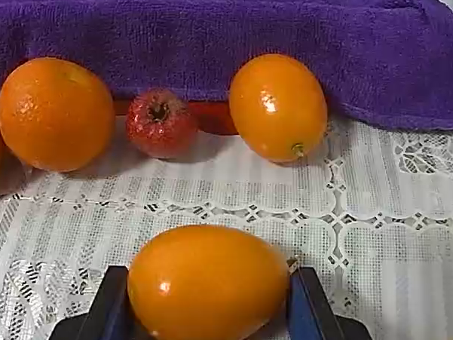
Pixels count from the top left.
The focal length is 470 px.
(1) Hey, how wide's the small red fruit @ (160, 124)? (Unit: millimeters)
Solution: 24 mm.
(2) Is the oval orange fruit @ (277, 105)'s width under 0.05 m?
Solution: Yes.
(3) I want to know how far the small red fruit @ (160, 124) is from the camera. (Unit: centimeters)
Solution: 15 cm.
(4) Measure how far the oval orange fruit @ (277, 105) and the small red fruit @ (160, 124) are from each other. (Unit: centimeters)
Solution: 4 cm.
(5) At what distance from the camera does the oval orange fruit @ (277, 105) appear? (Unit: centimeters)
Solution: 14 cm.
